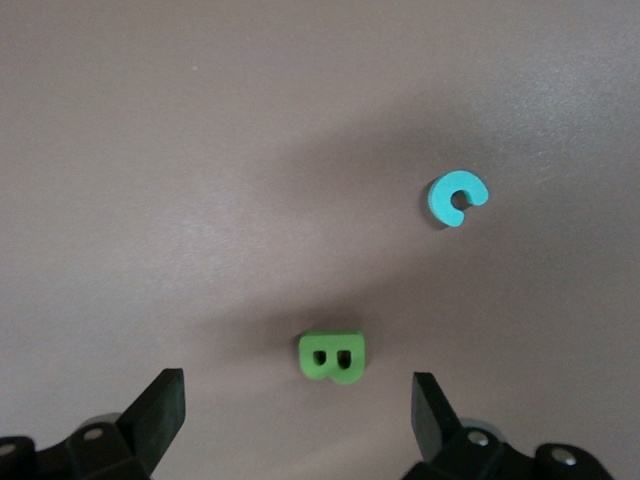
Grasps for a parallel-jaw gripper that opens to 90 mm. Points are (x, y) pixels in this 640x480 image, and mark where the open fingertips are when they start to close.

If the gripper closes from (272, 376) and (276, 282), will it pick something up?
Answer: No

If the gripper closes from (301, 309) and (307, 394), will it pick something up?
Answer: Yes

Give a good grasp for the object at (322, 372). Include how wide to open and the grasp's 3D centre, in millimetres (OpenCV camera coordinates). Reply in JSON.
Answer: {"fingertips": [[326, 298], [340, 408]], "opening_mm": 57, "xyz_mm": [5, 54, 190]}

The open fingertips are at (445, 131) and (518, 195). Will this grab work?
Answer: No

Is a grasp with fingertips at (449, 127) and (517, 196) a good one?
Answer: No

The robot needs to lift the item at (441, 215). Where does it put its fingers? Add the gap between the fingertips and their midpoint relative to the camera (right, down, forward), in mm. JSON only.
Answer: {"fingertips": [[450, 148], [453, 248]], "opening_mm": 46, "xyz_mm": [60, -21, 180]}

